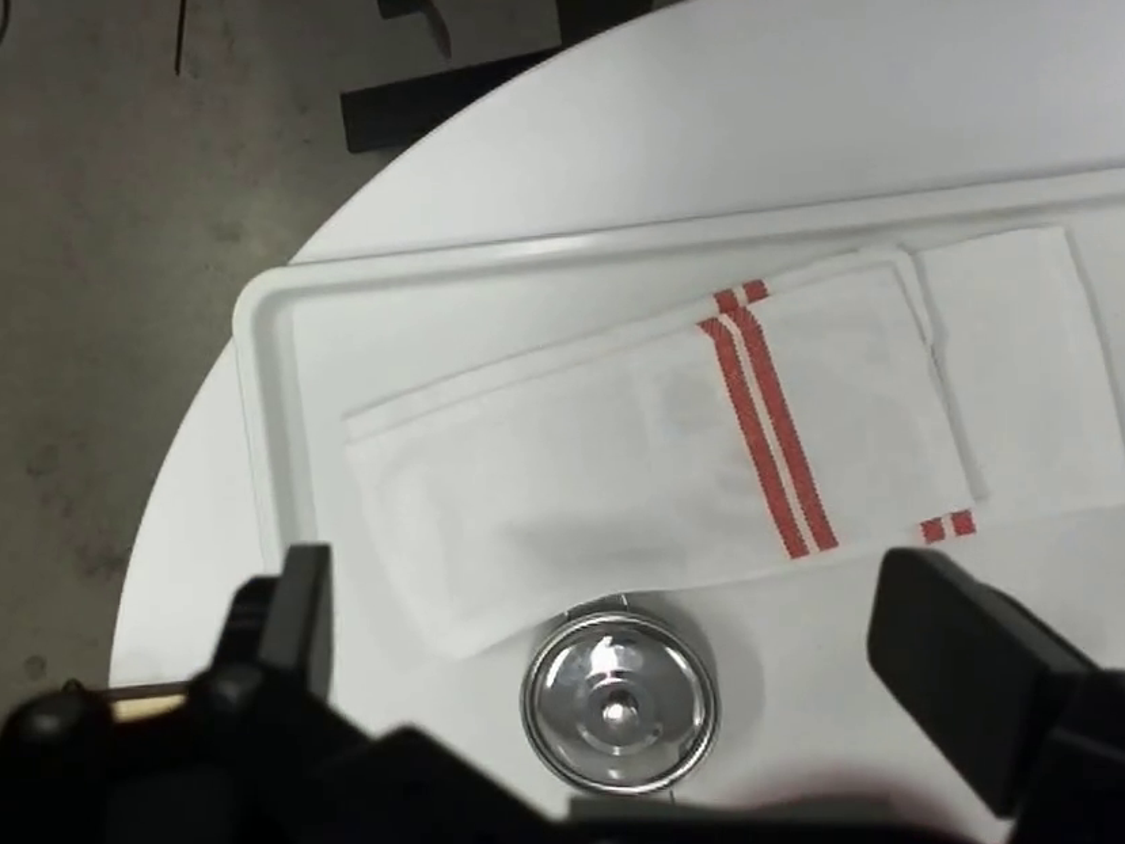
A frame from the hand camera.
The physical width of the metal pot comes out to 0.094 m.
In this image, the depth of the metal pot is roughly 0.506 m.
